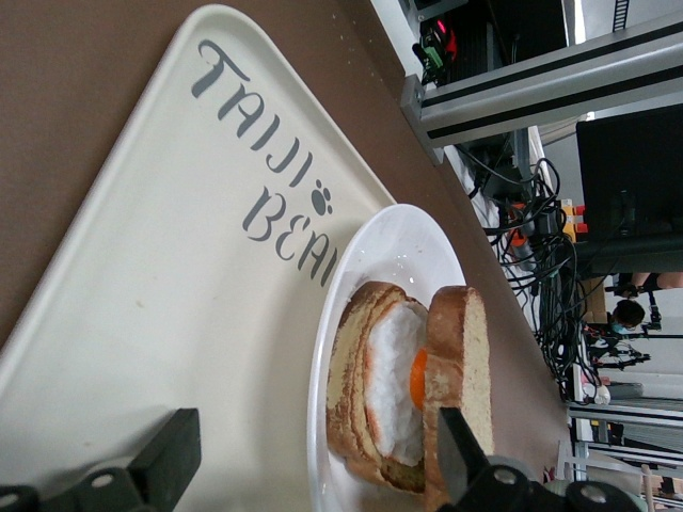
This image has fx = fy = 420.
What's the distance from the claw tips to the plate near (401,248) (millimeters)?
Approximately 132 millimeters.
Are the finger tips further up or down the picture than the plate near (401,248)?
Down.
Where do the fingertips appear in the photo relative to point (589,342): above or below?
Below.
